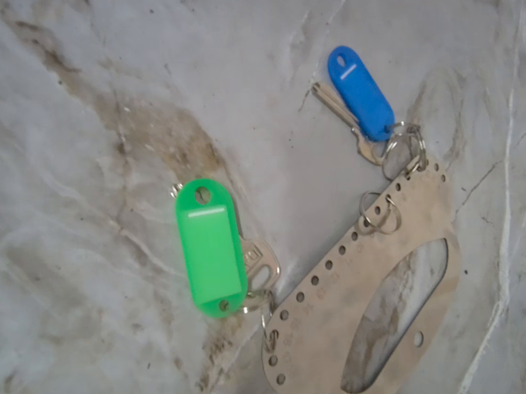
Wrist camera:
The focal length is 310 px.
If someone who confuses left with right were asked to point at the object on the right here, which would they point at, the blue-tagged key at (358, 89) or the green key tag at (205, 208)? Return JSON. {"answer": "the green key tag"}
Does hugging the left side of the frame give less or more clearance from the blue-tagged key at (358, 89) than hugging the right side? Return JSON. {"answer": "more"}
